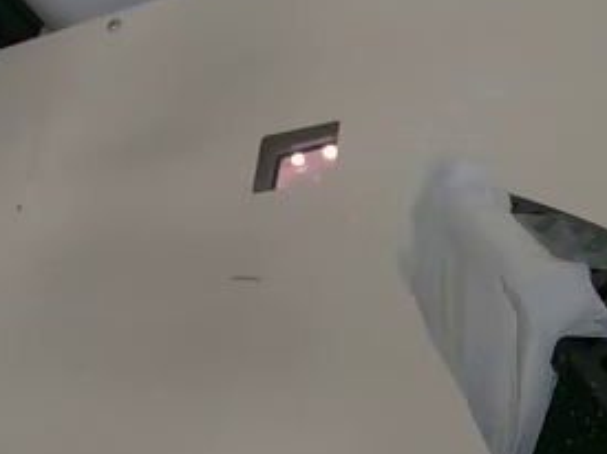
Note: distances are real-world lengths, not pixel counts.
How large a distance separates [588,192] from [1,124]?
54.3 cm

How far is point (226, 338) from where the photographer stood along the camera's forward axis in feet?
1.80

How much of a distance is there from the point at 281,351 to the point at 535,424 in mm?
439

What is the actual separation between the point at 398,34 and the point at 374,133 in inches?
3.47

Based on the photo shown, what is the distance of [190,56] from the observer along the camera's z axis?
72.4 centimetres

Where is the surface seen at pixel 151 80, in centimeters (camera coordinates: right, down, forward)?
(-13.1, -12.6, 73.3)

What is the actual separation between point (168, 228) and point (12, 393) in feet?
0.54

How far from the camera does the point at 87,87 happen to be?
76.9 cm

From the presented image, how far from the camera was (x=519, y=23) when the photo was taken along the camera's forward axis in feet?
1.92

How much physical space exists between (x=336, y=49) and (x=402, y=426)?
300mm

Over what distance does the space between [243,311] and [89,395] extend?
123mm

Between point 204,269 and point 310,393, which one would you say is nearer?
point 310,393

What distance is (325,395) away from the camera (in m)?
0.50

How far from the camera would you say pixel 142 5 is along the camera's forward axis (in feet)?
2.63

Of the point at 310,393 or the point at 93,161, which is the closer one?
the point at 310,393

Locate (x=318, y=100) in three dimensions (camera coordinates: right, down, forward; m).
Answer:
(0.010, -0.091, 0.629)

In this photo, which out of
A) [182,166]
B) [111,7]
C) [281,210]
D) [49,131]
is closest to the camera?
[281,210]

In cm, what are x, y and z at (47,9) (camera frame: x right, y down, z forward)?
(-26.9, -22.9, 88.5)

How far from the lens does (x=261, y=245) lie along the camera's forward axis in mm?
579

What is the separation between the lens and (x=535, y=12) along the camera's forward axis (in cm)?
58.4

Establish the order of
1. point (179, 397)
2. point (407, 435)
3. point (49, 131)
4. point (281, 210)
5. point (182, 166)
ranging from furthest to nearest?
point (49, 131) > point (182, 166) > point (281, 210) > point (179, 397) > point (407, 435)

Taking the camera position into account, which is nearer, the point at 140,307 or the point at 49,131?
the point at 140,307

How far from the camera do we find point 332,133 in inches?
23.84
